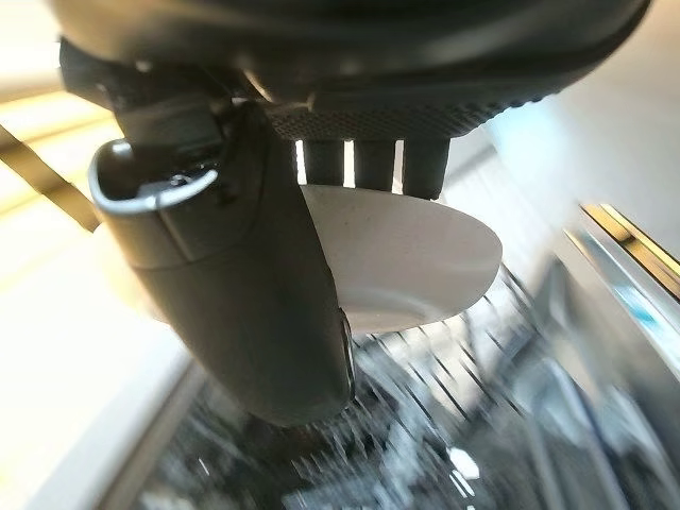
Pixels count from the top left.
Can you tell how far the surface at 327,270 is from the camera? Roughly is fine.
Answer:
about 9 centimeters
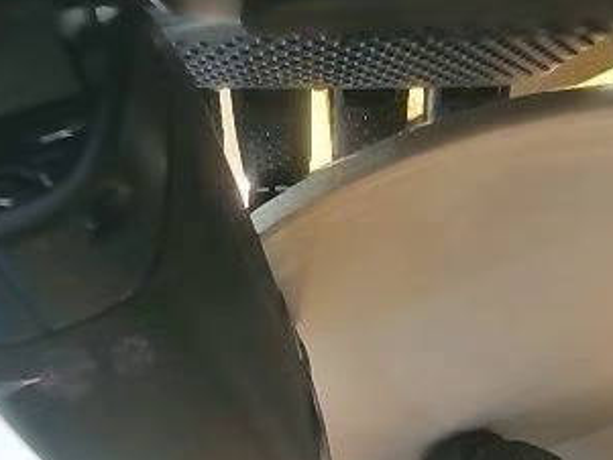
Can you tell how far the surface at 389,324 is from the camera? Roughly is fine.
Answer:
about 13 centimeters
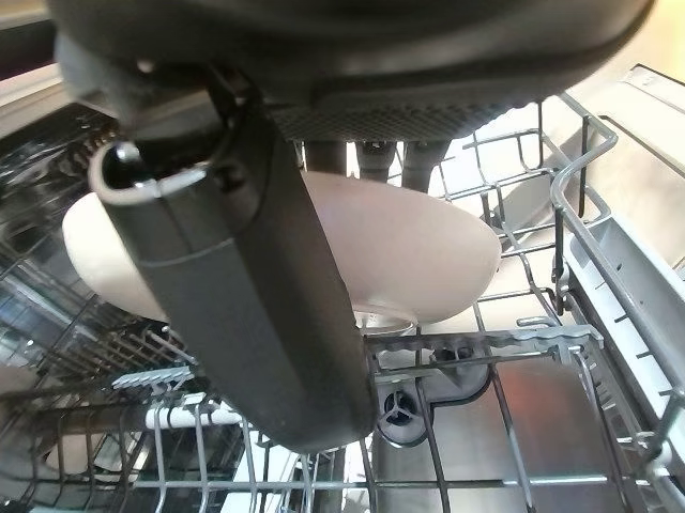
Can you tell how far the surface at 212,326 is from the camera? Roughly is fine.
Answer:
about 6 centimeters
